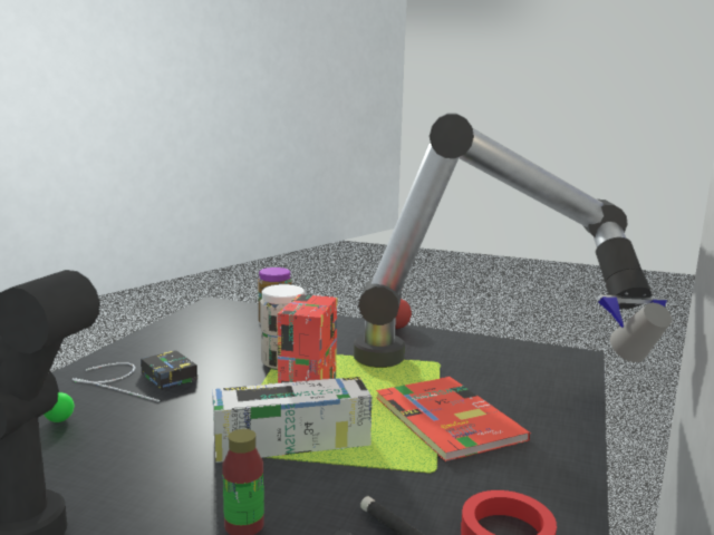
Please tell me the depth of the bottle at pixel 243,485 as seen from the camera. Use inches.
=> 27.6
Let me know whether the spot at 619,278 is farther from the camera than 70 inches.
=> No
Checking: how far is the book at pixel 451,418 from my camera right now? Use inches.
=> 38.1
Tell me the distance from the camera to the box at pixel 169,369. Use inches.
=> 42.7
Estimate the true distance between the spot at 472,515 and the box at pixel 169,369. Use inches.
=> 22.9
Am I right that the spot at 291,422 is closer to the camera than the cup at pixel 640,332, or not?
=> Yes
